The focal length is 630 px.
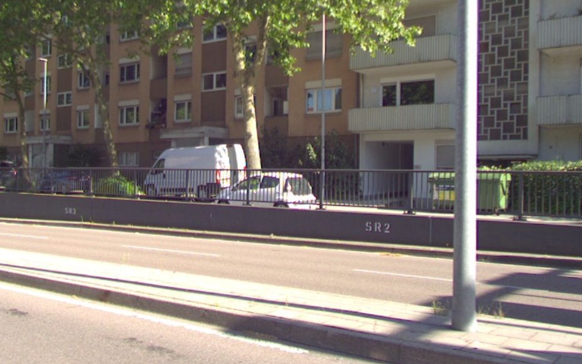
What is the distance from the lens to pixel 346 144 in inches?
1209

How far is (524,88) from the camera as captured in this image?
1036 inches

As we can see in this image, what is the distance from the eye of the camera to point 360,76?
1184 inches

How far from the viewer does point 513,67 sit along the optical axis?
26304mm

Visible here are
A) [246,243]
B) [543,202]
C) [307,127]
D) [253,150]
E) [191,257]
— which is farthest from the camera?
[307,127]

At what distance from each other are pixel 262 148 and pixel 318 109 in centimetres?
373

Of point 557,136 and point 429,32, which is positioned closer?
point 557,136

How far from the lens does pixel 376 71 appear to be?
94.1ft

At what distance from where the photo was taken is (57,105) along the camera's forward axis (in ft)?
147

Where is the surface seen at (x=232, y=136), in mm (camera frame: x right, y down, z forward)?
(-3283, -2458, 34696)

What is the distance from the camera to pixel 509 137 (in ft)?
86.6

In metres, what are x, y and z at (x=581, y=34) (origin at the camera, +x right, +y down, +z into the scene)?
(10.19, -5.10, 23.69)

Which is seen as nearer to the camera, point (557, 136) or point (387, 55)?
point (557, 136)

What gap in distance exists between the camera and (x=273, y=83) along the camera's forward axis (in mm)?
33139

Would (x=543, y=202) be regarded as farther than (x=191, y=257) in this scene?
Yes

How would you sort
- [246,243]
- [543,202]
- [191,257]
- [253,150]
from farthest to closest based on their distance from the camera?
1. [253,150]
2. [543,202]
3. [246,243]
4. [191,257]

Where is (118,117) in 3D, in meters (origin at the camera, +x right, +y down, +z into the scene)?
(-11.47, -4.14, 40.56)

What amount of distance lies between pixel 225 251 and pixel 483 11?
391 inches

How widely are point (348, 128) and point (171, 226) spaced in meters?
12.4

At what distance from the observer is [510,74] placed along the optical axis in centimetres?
2638

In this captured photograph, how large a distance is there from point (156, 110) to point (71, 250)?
88.0 feet

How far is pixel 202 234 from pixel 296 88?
15968mm

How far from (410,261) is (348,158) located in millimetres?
17024
